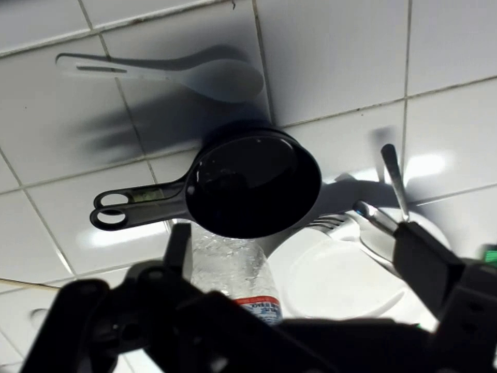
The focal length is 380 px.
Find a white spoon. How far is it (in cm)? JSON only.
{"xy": [224, 79], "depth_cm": 28.7}
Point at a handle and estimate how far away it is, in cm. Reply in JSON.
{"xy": [82, 66], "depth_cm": 27.9}
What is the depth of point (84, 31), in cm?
26.8
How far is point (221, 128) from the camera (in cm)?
31.6
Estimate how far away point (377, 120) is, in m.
0.323
